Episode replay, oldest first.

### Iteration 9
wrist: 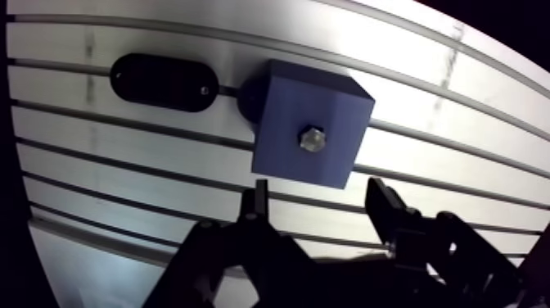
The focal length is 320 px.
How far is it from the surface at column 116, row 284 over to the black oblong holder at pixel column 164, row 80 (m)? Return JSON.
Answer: {"value_m": 0.313}
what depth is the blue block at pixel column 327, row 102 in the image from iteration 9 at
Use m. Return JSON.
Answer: {"value_m": 0.208}

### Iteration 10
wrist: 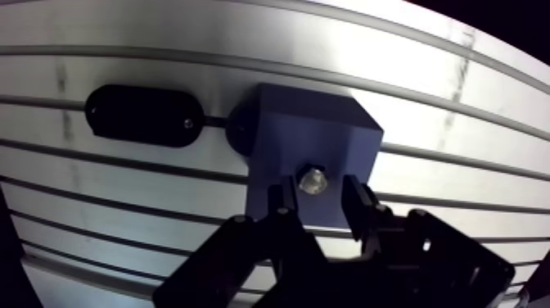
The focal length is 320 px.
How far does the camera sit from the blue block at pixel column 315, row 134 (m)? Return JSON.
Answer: {"value_m": 0.175}

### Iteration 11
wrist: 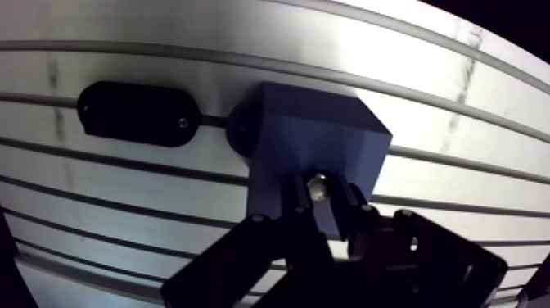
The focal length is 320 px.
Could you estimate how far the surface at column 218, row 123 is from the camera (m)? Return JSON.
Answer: {"value_m": 0.243}
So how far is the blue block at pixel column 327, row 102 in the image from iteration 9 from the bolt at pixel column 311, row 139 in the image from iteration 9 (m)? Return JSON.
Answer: {"value_m": 0.028}
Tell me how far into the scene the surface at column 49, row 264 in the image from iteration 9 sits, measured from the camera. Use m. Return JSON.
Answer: {"value_m": 0.388}
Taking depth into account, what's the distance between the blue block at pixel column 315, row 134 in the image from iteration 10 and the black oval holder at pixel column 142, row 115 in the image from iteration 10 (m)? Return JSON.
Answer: {"value_m": 0.136}
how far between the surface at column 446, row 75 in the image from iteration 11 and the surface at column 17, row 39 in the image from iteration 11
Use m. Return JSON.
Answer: {"value_m": 0.367}
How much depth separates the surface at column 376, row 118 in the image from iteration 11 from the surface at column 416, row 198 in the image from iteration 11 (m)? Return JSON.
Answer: {"value_m": 0.082}
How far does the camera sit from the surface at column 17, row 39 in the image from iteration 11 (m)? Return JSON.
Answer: {"value_m": 0.199}
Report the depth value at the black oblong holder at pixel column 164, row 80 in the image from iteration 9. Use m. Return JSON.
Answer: {"value_m": 0.259}
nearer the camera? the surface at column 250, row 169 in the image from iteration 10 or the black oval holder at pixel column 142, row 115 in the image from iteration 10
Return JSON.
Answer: {"value": "surface at column 250, row 169 in the image from iteration 10"}
